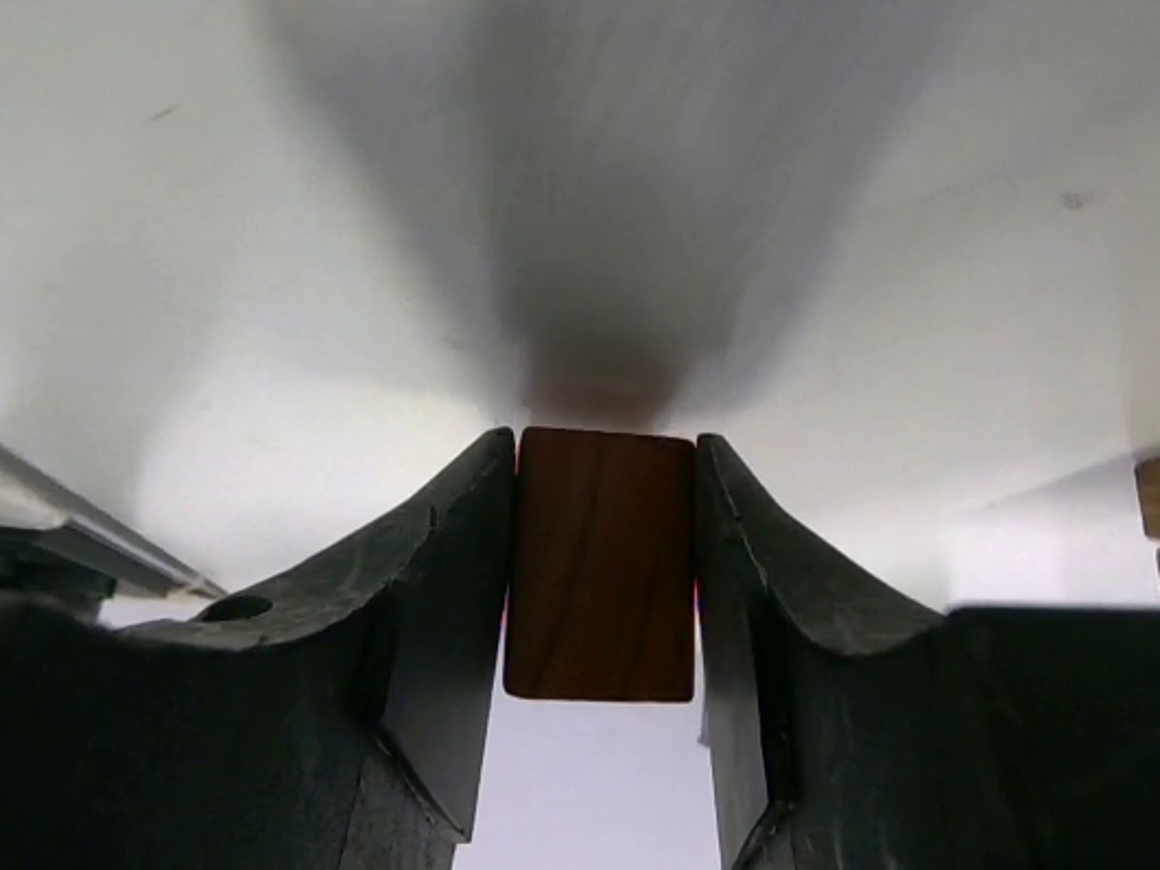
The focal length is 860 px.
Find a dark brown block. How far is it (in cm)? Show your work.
Position in the image: (601, 613)
Edges: (598, 698), (607, 434)
Size in the image = sqrt((607 - 598)**2 + (698 - 434)**2) = 264 px
Real size ~ 4.0 cm
Distance = focal length * real size / size in the image = 860 * 4.0 / 264 = 13.0 cm
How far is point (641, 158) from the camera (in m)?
0.088
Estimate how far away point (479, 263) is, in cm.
11.2
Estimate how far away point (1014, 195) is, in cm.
8.9
